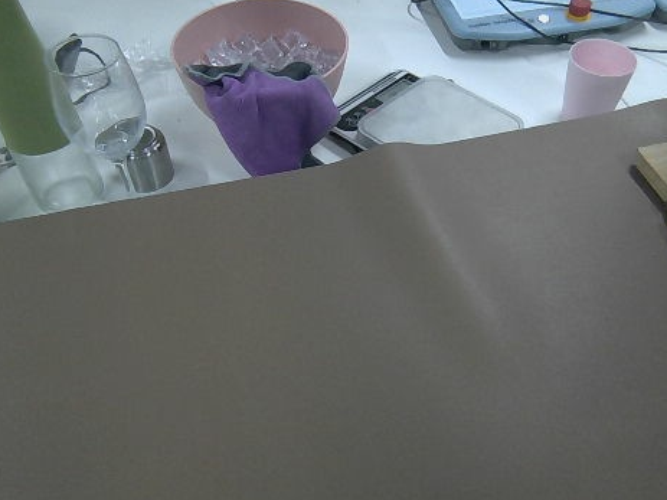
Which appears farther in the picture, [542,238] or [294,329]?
[542,238]

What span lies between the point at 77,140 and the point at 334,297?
0.278 meters

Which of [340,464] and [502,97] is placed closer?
[340,464]

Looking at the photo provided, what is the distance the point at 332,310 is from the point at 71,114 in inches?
11.23

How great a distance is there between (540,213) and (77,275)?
380mm

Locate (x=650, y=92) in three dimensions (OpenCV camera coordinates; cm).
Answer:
(39.8, -19.7, 83.4)

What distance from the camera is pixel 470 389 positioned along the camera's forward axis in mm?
454

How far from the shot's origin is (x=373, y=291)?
0.512m

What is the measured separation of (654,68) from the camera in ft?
2.840

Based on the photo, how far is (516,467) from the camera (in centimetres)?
41.7

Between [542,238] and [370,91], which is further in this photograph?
[370,91]

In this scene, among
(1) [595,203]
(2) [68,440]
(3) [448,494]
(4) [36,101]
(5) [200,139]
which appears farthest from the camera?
(5) [200,139]

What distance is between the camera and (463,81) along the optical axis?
864 millimetres

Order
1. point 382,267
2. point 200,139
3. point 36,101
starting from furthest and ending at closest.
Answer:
point 200,139 → point 36,101 → point 382,267

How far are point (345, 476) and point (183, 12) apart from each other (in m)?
0.775

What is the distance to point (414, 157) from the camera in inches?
23.82

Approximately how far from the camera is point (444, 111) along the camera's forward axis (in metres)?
0.765

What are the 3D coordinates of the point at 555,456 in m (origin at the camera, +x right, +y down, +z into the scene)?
(0.143, 0.133, 0.421)

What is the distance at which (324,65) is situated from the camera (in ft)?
2.562

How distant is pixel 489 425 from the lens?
43.6 cm

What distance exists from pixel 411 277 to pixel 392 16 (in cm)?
57.6

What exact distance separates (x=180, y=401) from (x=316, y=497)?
115 mm

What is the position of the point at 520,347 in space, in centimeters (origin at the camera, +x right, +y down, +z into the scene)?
(13.5, 7.1, 47.6)
